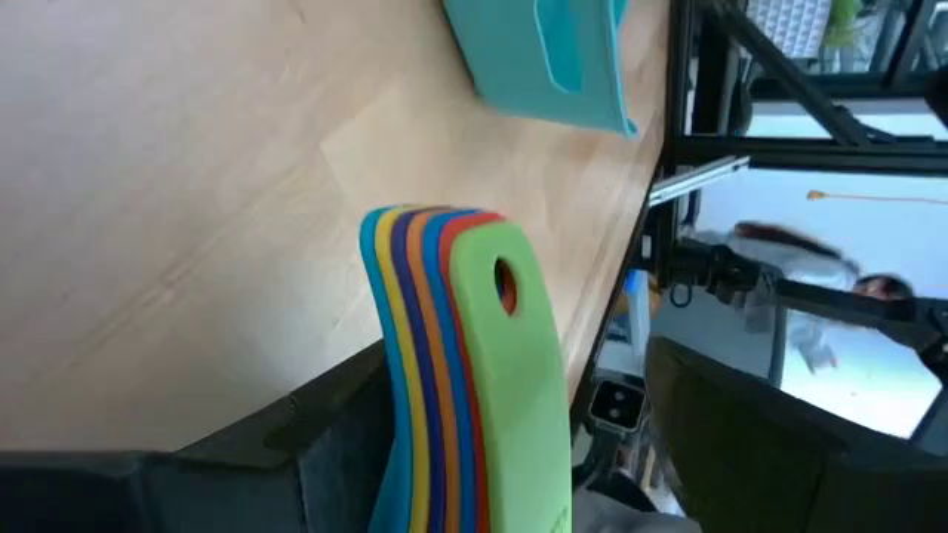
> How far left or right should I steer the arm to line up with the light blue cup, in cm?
right by 0.8 centimeters
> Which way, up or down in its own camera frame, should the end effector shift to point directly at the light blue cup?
up
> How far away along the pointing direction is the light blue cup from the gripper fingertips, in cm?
6.7 centimeters
